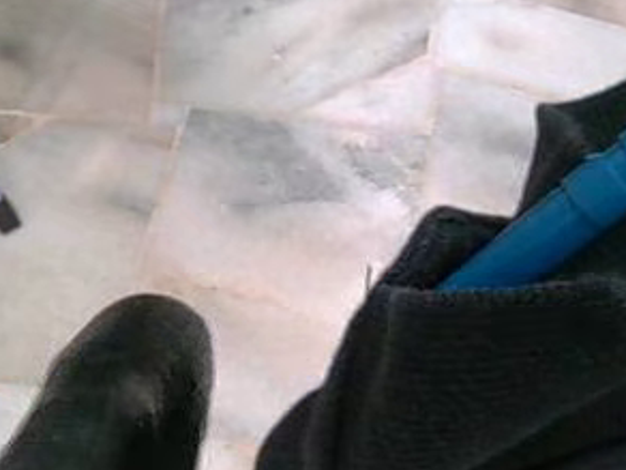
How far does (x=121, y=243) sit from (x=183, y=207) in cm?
7.3

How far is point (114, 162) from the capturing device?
3.126ft

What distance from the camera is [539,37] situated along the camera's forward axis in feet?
3.238

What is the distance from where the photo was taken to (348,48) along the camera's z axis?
3.283ft

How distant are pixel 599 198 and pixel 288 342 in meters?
0.756

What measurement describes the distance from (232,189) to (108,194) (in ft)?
0.430

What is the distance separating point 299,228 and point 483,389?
81.2cm

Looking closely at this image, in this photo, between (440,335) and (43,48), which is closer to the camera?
(440,335)

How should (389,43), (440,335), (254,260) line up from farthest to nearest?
(389,43), (254,260), (440,335)

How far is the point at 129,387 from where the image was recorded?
0.075 meters

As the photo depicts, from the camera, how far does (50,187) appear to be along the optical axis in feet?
3.099

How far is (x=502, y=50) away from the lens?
0.981m

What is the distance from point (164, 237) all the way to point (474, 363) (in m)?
0.838

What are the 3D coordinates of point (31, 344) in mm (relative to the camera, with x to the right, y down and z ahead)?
(-274, 108, 858)

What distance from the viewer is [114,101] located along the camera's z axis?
993 mm

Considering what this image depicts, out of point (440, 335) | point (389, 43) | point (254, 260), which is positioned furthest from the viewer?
point (389, 43)

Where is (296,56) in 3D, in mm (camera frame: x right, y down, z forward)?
(-17, -198, 1002)

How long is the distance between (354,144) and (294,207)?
0.318 ft

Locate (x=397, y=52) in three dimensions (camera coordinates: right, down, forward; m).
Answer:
(0.096, -0.202, 0.991)

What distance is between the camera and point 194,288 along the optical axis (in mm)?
872

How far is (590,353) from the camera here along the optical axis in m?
0.078

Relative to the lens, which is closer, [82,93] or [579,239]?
[579,239]

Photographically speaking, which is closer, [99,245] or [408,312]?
[408,312]
